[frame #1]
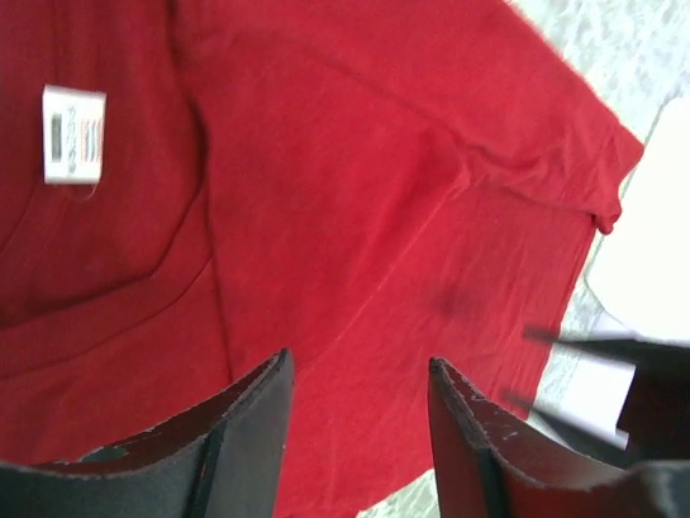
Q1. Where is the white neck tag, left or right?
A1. left

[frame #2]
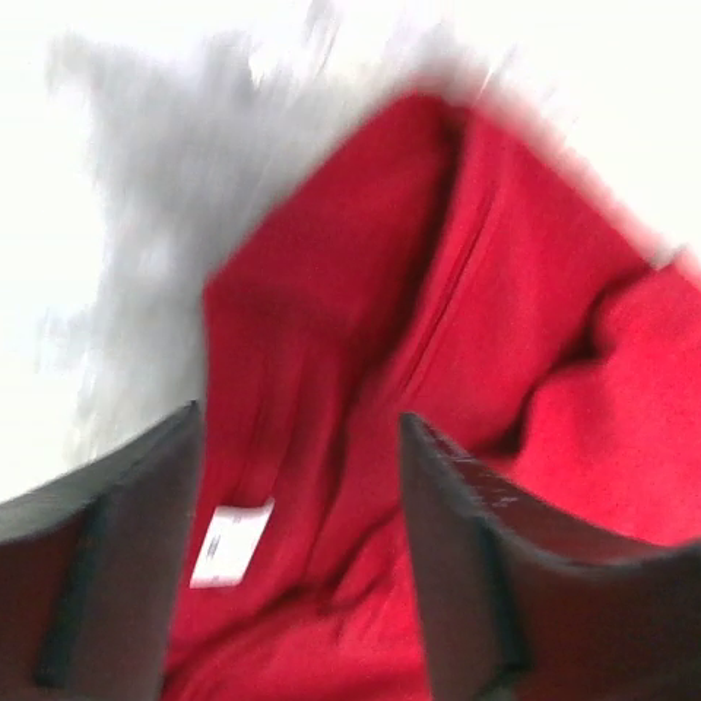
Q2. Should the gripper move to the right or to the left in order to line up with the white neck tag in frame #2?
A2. left

